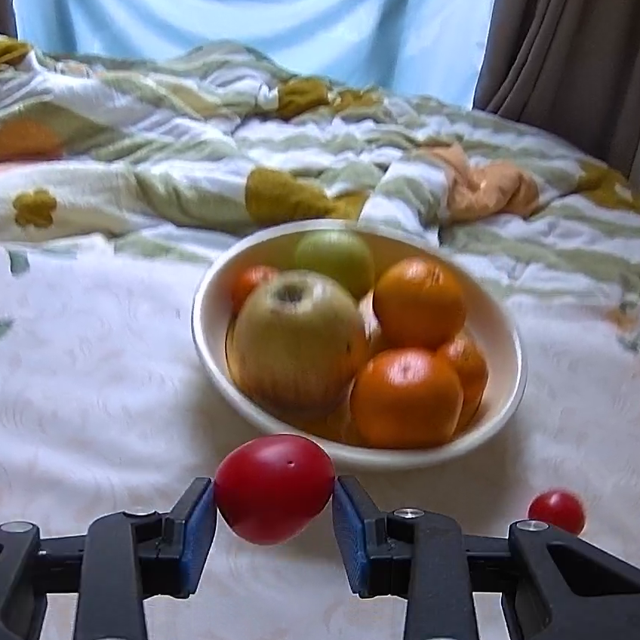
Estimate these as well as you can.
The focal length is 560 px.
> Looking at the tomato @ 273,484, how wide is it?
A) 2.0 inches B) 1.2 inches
B) 1.2 inches
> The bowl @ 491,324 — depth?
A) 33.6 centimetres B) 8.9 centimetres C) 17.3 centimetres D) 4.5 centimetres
A) 33.6 centimetres
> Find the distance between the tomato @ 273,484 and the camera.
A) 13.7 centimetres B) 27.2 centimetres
A) 13.7 centimetres
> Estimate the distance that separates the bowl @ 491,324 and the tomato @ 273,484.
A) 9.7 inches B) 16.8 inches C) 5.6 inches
A) 9.7 inches
